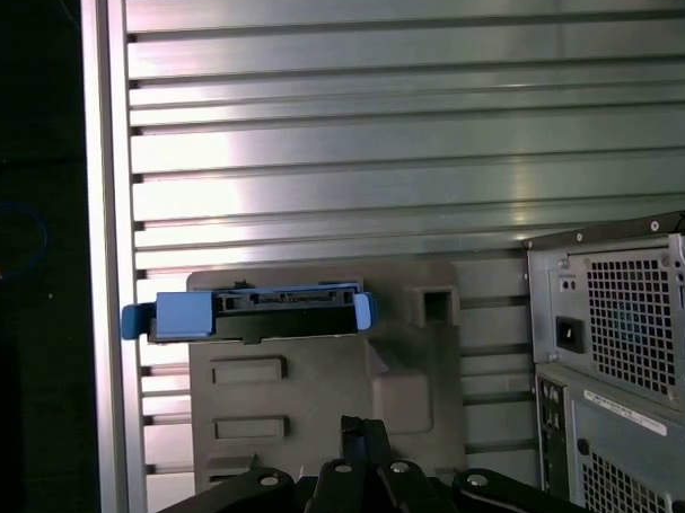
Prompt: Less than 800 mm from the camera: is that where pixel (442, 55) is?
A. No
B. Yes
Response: B

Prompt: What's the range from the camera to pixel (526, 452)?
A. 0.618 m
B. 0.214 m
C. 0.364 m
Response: C

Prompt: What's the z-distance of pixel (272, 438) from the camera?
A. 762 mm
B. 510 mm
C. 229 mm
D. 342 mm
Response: D

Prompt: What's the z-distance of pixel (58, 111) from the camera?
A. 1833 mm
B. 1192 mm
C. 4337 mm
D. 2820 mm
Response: B

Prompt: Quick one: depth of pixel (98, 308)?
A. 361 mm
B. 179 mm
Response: A

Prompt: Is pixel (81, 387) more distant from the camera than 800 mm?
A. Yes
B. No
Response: A

